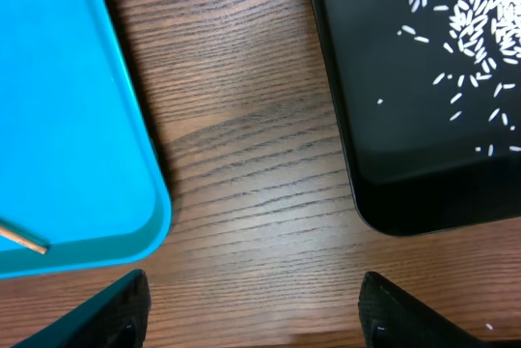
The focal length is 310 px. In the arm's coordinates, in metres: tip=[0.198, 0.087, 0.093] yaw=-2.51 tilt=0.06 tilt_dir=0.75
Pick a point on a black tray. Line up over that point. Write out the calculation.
Black tray: pixel (424, 191)
Going straight down, the gripper lands at: (264, 158)
Offset right in the picture: about 0.090 m
Offset up in the picture: about -0.010 m
Picture right, in the arm's axes = (cos(yaw), sin(yaw)) = (cos(-2.51), sin(-2.51)) = (-0.807, -0.590)
Picture up, in the arm's axes = (-sin(yaw), cos(yaw)) = (0.590, -0.807)
Move = offset right * picture right + offset up * picture up = 0.090 * (-0.807, -0.590) + (-0.010) * (0.590, -0.807) = (-0.079, -0.045) m
Target = tip + move = (0.198, 0.087) + (-0.079, -0.045) = (0.119, 0.042) m
Distance to move = sqrt((-0.079)^2 + (-0.045)^2) = 0.091 m
Lined up before moving (within 0.02 m)? 0.091 >= 0.02, so no
